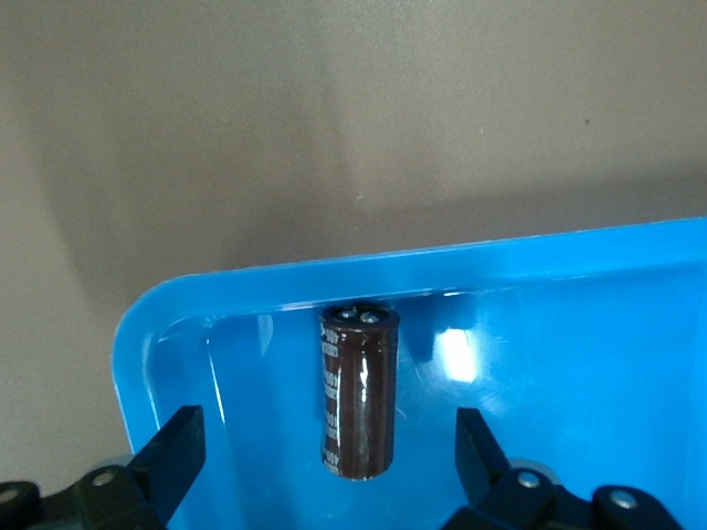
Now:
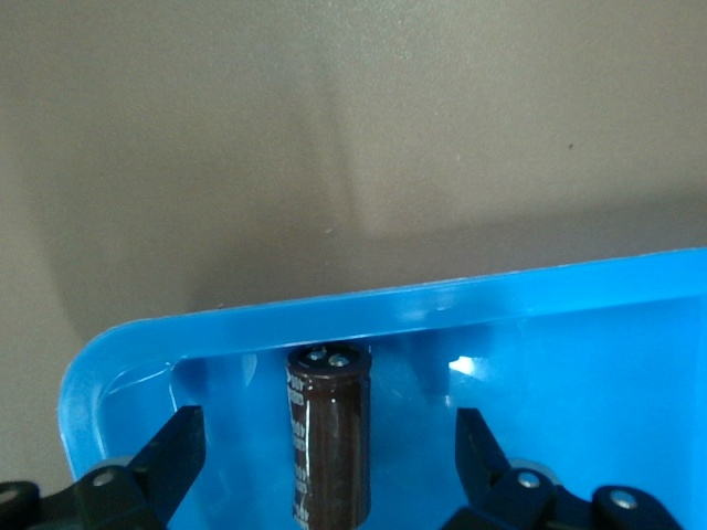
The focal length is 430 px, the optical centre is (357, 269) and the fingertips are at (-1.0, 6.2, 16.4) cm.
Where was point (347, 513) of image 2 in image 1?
[373, 459]
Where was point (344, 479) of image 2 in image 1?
[372, 427]
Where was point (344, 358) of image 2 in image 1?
[374, 316]
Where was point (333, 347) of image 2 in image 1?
[362, 307]
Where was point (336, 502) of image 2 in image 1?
[364, 449]
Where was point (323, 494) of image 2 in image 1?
[352, 440]
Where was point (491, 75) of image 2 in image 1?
[515, 52]
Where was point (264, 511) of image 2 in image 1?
[292, 462]
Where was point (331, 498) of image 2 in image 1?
[360, 444]
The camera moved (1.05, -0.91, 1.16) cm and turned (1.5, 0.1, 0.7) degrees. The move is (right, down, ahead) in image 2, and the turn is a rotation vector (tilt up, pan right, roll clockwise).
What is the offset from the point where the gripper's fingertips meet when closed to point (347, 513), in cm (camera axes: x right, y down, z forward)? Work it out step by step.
Match in image 1: (373, 459)
Lens distortion: small
With the camera's turn undone = (373, 459) rotated by (-1.5, -0.1, -0.7) degrees = (375, 472)
Shift in y = 472 - 513 = -41 px
Pixels from centre = 472 - 269 = 203 px
Depth = (focal length * move down - pixels from centre * move ahead) / shift = (430 * (-0.91) - 203 * 1.16) / (-41) = (-391.3 - 235.48) / (-41) = -626.78 / (-41) = 15.3 cm
Right of the camera = (x - centre x) * depth / focal length = (347 - 357) * 15.3 / 430 = -0.4 cm
Down from the camera = (y - centre y) * depth / focal length = (513 - 269) * 15.3 / 430 = 8.7 cm
Offset = (right, down, depth) - fingertips = (-0.4, 8.7, 15.3) - (-1.0, 6.2, 16.4) = (0.6, 2.5, -1.1) cm
Between the fingers? no
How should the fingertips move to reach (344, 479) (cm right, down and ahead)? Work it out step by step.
Match in image 1: (372, 427)
Lens distortion: small
With the camera's turn undone = (372, 427) rotated by (-1.5, -0.1, -0.7) degrees = (373, 440)
Shift in y = 440 - 479 = -39 px
Pixels from centre = 440 - 269 = 171 px
Depth = (focal length * move down - pixels from centre * move ahead) / shift = (430 * (-0.91) - 171 * 1.16) / (-39) = (-391.3 - 198.36) / (-39) = -589.66 / (-39) = 15.1 cm
Right of the camera = (x - centre x) * depth / focal length = (344 - 357) * 15.1 / 430 = -0.5 cm
Down from the camera = (y - centre y) * depth / focal length = (479 - 269) * 15.1 / 430 = 7.4 cm
Offset = (right, down, depth) - fingertips = (-0.5, 7.4, 15.1) - (-1.0, 6.2, 16.4) = (0.5, 1.2, -1.3) cm
Between the fingers? maybe
